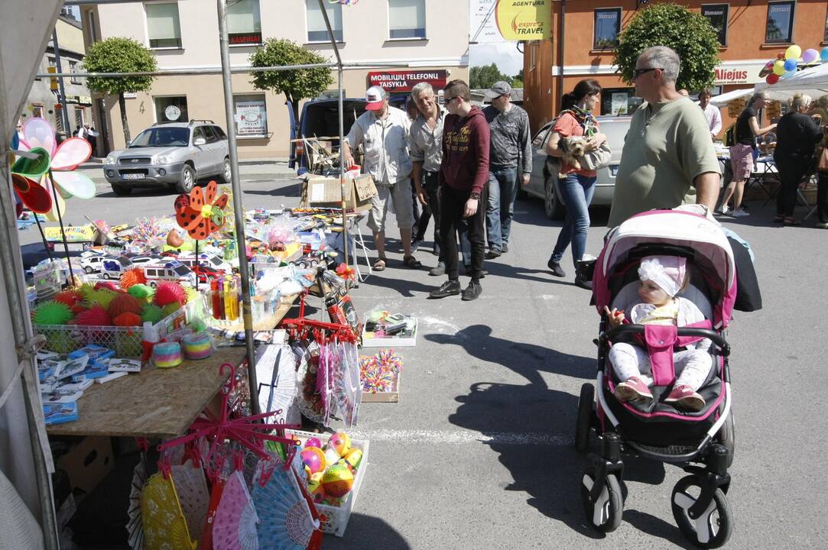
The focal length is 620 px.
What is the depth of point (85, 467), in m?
3.038
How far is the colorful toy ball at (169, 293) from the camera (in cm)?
341.4
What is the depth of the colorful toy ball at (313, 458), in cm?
310.5
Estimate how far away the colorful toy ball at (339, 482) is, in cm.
299.2
